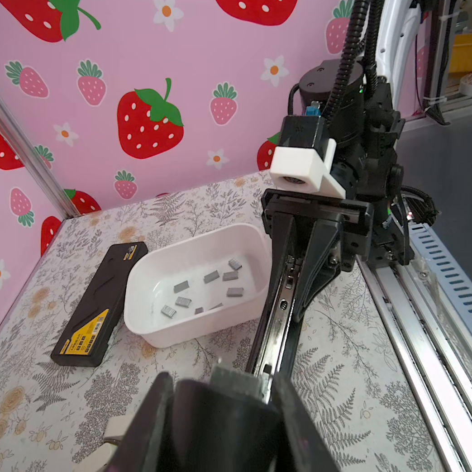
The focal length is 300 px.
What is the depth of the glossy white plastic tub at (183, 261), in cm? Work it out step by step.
Actual size ≈ 16.7 cm
Opposite edges: (184, 241), (213, 331)
Size in pixels = √((213 − 184)² + (331 − 241)²) = 95 px
Distance = focal length × actual size ÷ size in pixels = 300 × 16.7 ÷ 95 = 52.7 cm
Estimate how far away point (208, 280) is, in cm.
55.9
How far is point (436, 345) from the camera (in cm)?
38.7
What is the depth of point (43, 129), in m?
0.792
